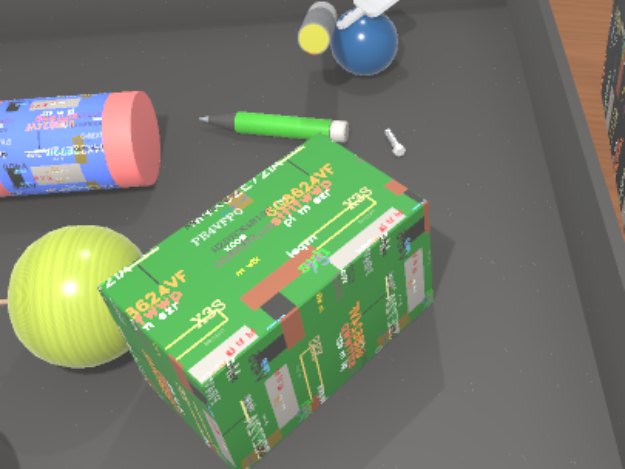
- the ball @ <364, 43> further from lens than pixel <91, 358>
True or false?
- true
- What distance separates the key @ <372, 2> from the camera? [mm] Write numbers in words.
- five hundred five millimetres
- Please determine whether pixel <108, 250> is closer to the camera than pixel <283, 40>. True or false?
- true
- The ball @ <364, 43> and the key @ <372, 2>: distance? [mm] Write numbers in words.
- twenty-six millimetres
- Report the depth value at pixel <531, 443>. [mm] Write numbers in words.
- three hundred fifty-six millimetres
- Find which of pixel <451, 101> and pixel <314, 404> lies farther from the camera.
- pixel <451, 101>
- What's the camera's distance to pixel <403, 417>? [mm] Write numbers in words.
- three hundred seventy-three millimetres
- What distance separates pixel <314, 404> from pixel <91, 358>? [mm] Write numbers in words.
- one hundred millimetres
